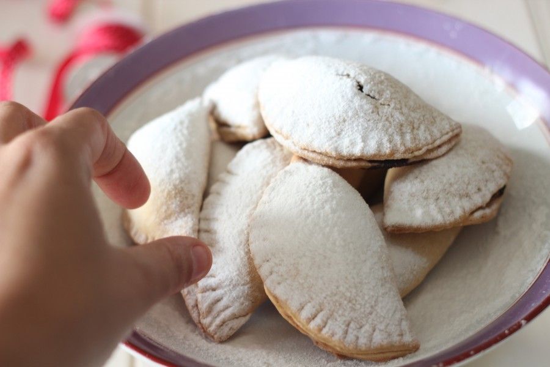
Q: Which is at less depth: the pastry at (x=231, y=238) or the surface at (x=30, y=162)?
A: the surface at (x=30, y=162)
Q: closer one? the surface at (x=357, y=241) / the surface at (x=161, y=146)
A: the surface at (x=357, y=241)
Q: please estimate depth for the surface at (x=432, y=22)
A: ~49.6 cm
Q: If you measured straight from the surface at (x=161, y=146) to the pastry at (x=231, y=238) with a ruler, what would you get?
A: ~7.1 cm
